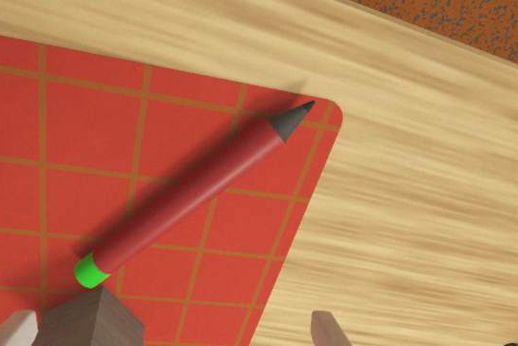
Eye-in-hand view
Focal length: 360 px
Q1. Is the gripper more to the left than the surface at (401, 170) is?
A1. Yes.

Q2. how far left or right do the fingers have to go to be in line with the surface at (326, 290)
Measure in centimeters.
A2. Right 8.2 cm.

Q3. How should I move, left or right, to get my gripper in line with the surface at (329, 183)?
A3. Right.

Q4. How far forward of the tool tip is the surface at (401, 170), along the tool axis, in centimeters?
A4. Around 9.3 cm.

Q5. I'm trying to aim at the marker seen at (191, 194) — tell me the sideways and up/down shift. Measure in centimeters.
A5. Right 0.1 cm, then up 1.5 cm.

Q6. Tell me whether the jaws would still fall short of the marker seen at (191, 194) once pushed 10 cm along their axis.
A6. No.

